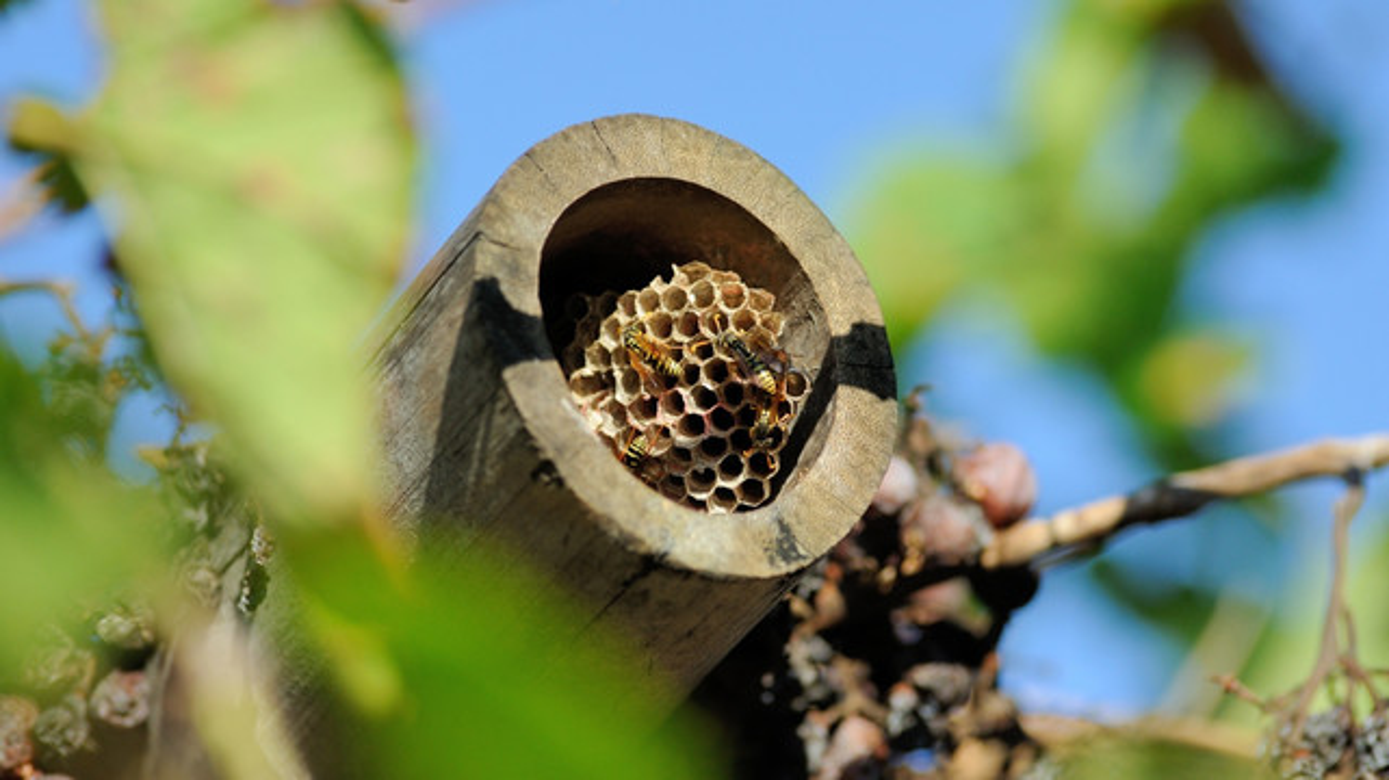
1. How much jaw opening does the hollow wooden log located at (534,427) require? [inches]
3.4 in
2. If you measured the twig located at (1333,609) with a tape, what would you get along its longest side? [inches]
2.3 in
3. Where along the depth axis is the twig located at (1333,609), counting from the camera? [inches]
21.9 in
